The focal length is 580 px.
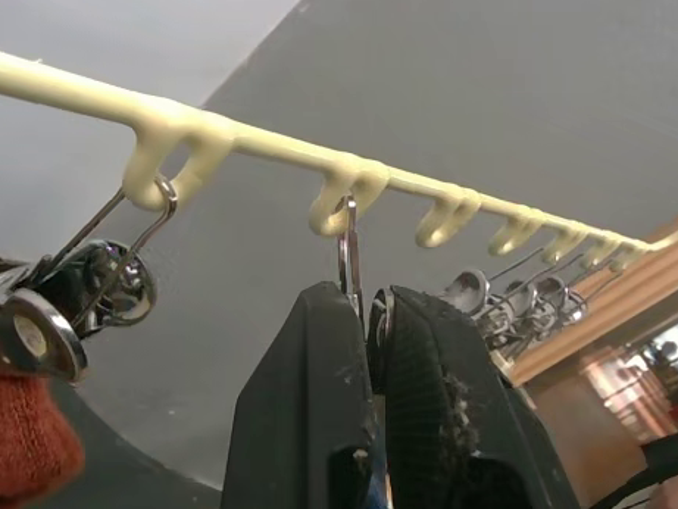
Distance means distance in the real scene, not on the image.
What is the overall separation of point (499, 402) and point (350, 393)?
0.018 meters

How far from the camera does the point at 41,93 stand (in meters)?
0.083

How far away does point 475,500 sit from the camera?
6.4 centimetres

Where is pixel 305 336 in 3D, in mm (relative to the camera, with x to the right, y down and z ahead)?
(-5, 11, 78)

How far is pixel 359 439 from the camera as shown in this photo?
6.4 cm

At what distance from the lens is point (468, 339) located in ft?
0.270

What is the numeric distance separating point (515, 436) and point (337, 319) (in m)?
0.028

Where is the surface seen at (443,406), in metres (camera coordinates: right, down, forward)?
(0.012, 0.018, 0.068)

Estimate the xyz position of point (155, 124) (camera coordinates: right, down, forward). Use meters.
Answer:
(-0.028, -0.020, 0.089)

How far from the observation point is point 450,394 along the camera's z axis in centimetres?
6.9

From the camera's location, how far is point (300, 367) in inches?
2.86

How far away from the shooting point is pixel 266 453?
0.064 m

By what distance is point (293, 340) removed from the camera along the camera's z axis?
0.079m

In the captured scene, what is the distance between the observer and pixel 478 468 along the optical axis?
0.062 metres
